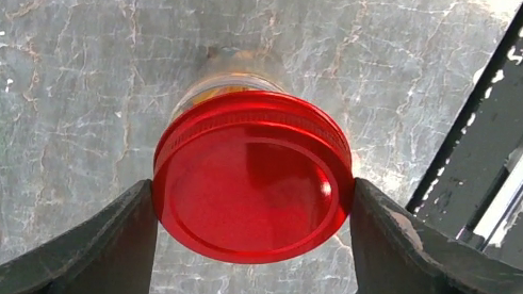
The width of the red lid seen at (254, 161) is 0.057 meters.
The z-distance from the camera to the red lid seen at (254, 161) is 0.130 meters.
